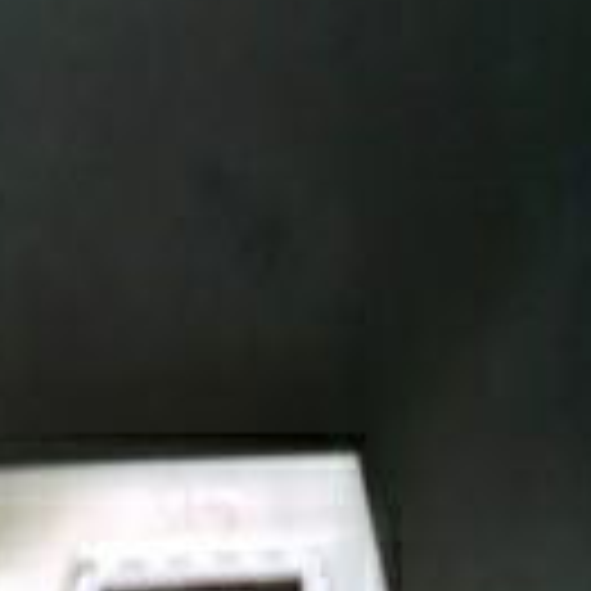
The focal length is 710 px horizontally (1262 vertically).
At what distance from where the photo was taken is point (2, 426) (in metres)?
0.098

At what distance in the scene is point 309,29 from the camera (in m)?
0.094

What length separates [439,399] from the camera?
3.98 inches

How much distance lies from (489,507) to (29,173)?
0.227 feet

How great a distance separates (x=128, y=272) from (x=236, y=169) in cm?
1.7

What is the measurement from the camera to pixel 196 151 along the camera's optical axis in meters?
0.095

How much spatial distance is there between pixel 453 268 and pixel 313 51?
0.025 metres

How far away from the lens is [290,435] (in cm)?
10.0

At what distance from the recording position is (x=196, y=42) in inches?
3.66

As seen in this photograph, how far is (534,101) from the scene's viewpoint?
3.80 inches

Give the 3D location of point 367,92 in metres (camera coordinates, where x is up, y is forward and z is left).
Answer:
(0.015, 0.095, -0.009)

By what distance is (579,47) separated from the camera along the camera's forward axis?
96mm

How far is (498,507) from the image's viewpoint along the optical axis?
10.4 centimetres

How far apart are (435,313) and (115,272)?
0.145 ft

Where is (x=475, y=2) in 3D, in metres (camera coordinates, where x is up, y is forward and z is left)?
(0.021, 0.094, -0.023)

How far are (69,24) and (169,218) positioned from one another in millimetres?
19

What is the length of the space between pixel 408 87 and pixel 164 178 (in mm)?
33

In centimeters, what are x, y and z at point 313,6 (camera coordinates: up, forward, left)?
(2.1, 9.3, -0.2)
